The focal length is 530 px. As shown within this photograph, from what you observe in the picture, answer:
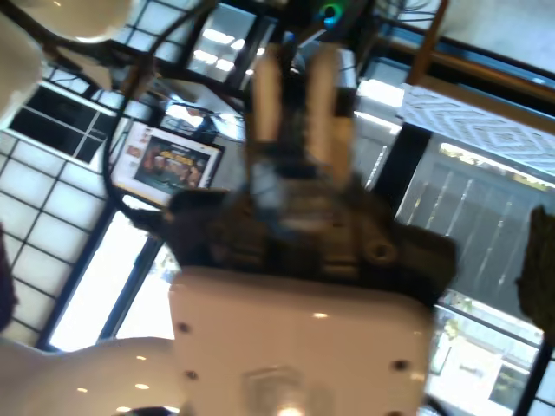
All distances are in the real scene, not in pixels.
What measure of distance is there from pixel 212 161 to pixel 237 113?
1.107 feet

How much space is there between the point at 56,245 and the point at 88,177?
15.28 inches

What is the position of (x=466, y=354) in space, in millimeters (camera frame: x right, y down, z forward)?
(997, 747, 2783)

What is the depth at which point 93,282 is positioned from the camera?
104.76 inches

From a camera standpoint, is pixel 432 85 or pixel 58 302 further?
pixel 58 302

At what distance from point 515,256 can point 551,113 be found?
1326 mm

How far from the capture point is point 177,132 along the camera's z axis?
86.16 inches

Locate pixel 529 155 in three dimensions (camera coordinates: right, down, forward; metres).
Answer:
(0.980, -0.215, 2.055)

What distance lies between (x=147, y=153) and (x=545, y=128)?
59.67 inches

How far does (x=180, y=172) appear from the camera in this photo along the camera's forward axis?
7.125 ft

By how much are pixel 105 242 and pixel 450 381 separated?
1.929 metres

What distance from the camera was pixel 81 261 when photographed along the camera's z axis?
8.502ft

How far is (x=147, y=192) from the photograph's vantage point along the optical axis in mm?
2239

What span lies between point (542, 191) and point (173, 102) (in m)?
2.118

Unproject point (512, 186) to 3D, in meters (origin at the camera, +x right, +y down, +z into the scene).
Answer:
(1.342, -0.138, 3.007)

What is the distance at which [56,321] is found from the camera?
105.40 inches

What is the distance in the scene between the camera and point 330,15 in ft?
5.339

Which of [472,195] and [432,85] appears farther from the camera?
[472,195]

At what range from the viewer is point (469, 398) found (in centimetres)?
275.7

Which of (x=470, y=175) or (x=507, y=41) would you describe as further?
(x=470, y=175)

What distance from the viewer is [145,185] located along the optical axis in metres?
2.240
